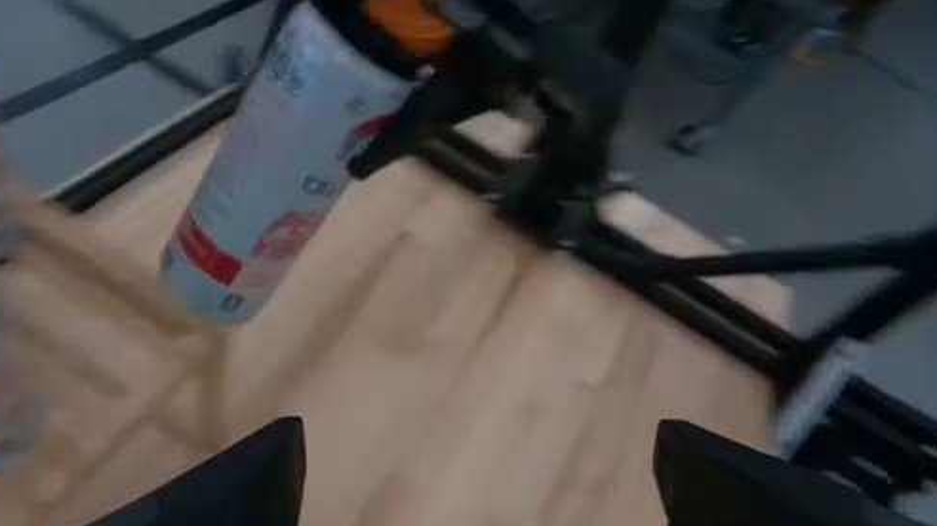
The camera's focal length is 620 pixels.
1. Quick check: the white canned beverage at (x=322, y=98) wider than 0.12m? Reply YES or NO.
NO
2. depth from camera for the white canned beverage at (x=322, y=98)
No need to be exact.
approximately 24cm
